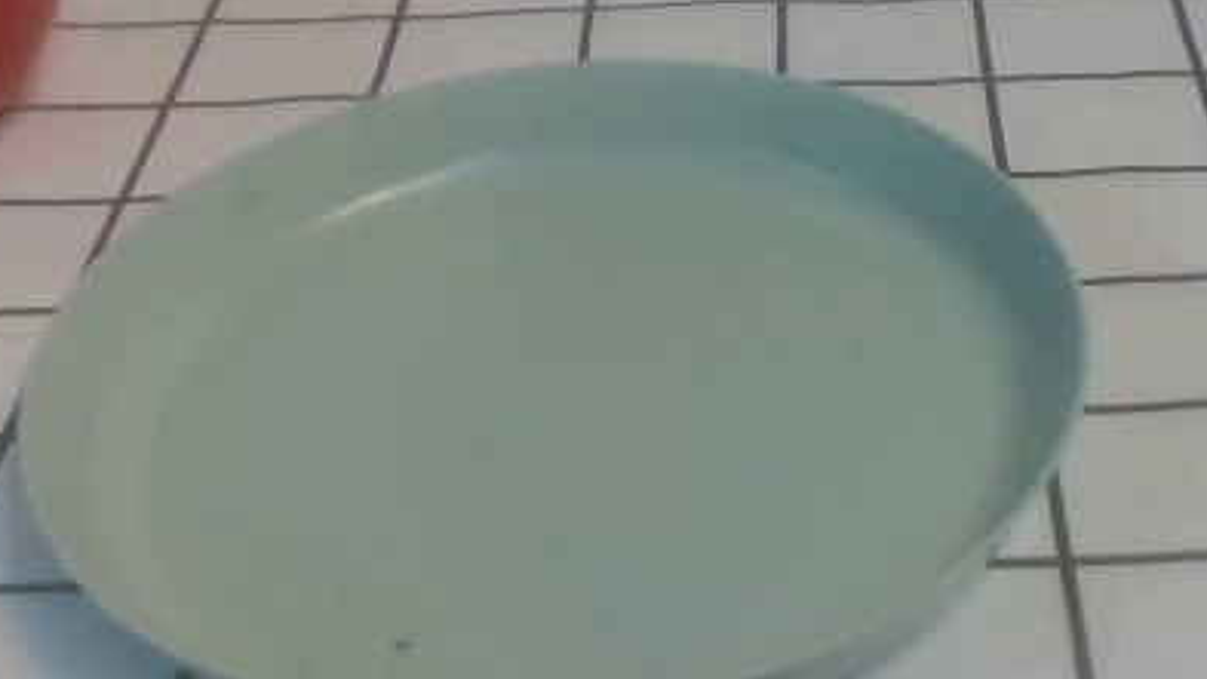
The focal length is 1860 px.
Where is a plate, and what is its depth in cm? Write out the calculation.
Pixel: (532, 413)
Edges: (22, 455), (1081, 367)
Span in pixels = √((1081 - 22)² + (455 - 367)²) = 1063 px
Physical span ≈ 18.7 cm
Distance from the camera = focal length · physical span / span in pixels = 1860 · 18.7 / 1063 = 32.7 cm
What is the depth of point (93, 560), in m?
0.313
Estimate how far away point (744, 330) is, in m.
0.366
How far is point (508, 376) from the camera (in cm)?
35.9
